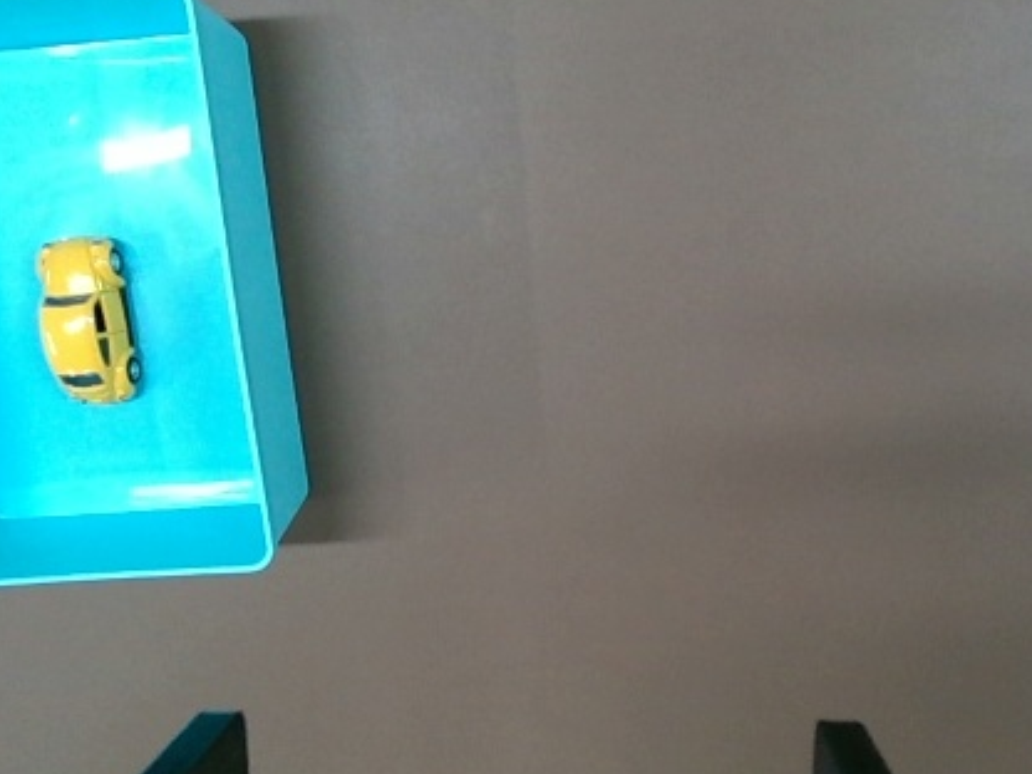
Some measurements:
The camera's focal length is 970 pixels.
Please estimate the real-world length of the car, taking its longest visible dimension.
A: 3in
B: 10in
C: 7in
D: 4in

D

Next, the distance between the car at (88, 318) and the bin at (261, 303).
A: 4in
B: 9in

A

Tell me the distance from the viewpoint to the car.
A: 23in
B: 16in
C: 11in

A

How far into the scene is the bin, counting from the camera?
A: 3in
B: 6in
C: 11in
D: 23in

D

